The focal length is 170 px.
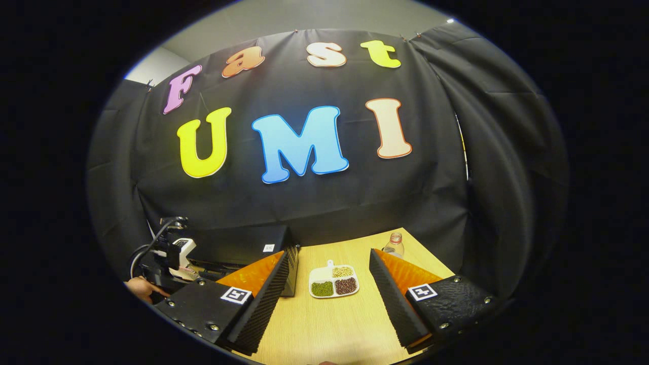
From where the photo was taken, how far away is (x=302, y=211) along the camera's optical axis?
657mm

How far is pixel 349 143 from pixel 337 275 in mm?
551

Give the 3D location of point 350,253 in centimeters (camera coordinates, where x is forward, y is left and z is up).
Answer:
(60.6, -10.1, -30.9)

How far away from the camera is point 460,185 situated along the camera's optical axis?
67.3 centimetres

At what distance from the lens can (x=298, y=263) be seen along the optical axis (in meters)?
0.58

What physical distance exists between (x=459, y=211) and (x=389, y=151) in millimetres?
589

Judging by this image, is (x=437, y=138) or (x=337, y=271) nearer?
(x=337, y=271)

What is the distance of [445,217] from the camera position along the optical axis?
686 millimetres

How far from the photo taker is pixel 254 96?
54.5 cm

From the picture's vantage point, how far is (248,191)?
0.62 m

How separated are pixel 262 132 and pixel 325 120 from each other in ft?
0.83

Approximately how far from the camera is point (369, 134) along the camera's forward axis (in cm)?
62.0

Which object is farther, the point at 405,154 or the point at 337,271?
the point at 405,154

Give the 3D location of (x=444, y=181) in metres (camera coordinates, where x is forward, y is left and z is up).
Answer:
(0.661, -0.601, 0.025)

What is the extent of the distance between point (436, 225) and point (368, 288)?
0.56 meters

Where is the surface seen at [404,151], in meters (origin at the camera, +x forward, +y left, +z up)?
(0.643, -0.346, 0.174)

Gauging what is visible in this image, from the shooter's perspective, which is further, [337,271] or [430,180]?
[430,180]

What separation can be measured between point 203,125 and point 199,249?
59.3 cm

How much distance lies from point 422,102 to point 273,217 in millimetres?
941

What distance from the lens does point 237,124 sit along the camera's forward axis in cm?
56.0

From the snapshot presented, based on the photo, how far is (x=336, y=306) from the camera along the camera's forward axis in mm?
340
